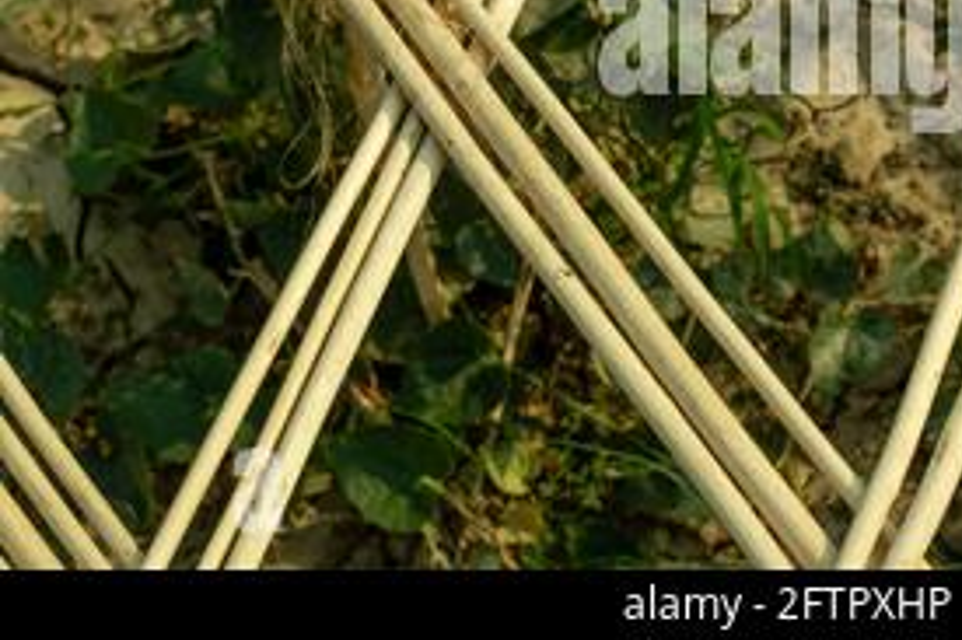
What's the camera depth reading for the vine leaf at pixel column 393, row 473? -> about 7.6 feet
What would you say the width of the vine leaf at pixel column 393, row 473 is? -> about 0.2 feet
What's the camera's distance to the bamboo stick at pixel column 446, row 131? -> about 5.6 feet
